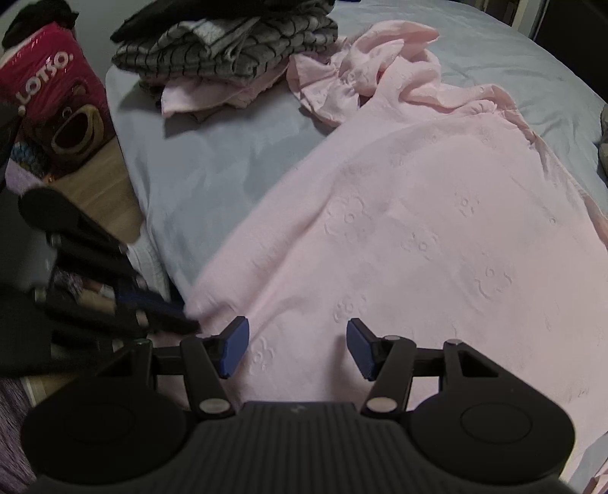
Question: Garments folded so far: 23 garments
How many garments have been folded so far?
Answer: 23 garments

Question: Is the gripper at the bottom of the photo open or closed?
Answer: The gripper is open, with a gap between its two fingers.

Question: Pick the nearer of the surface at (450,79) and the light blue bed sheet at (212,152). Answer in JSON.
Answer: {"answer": "light blue bed sheet at (212,152)"}

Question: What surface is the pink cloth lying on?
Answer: It is lying on a bed covered with a pale bluish-grey sheet.

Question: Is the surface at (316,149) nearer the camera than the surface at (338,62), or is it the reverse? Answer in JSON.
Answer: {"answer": "surface at (316,149)"}

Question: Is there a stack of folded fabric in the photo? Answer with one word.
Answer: Yes

